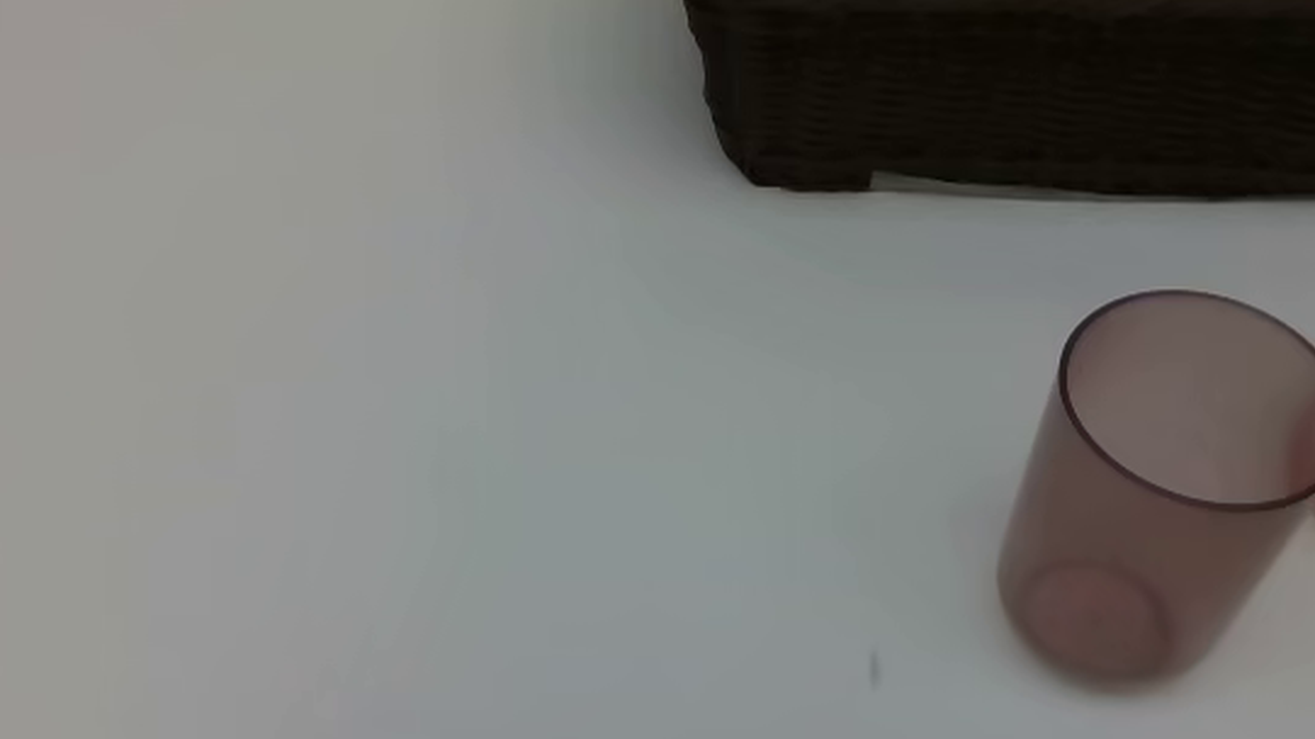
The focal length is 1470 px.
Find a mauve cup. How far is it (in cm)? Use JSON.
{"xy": [1197, 424], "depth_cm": 41.2}
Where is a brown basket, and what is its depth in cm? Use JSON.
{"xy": [932, 47], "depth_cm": 48.6}
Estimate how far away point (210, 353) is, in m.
0.503
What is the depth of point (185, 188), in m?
0.553
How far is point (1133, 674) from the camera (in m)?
0.424
